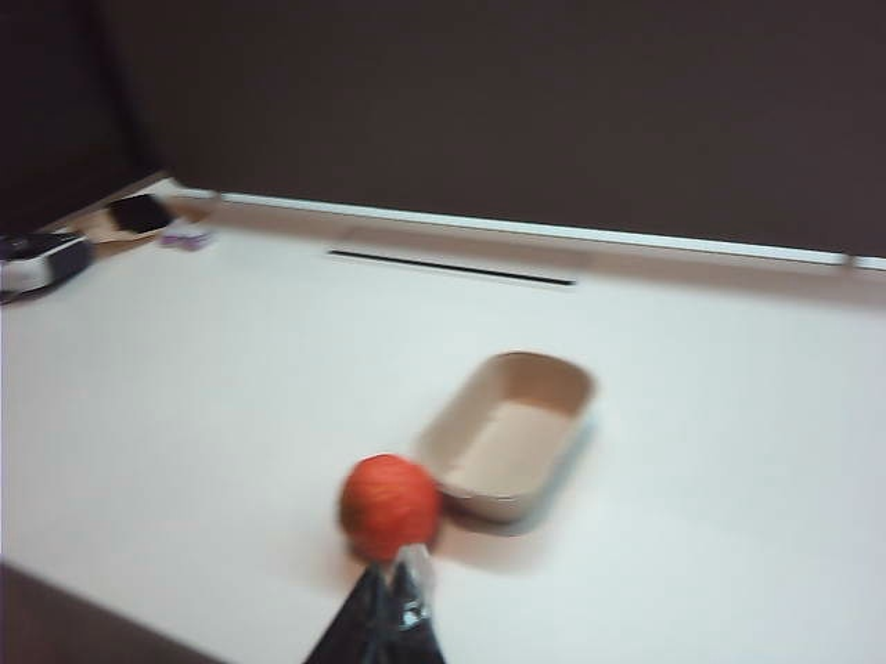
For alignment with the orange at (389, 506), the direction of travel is left.
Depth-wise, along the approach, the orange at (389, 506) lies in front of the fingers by 24.7 cm.
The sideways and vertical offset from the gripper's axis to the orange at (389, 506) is 3.9 cm to the left and 25.4 cm down.
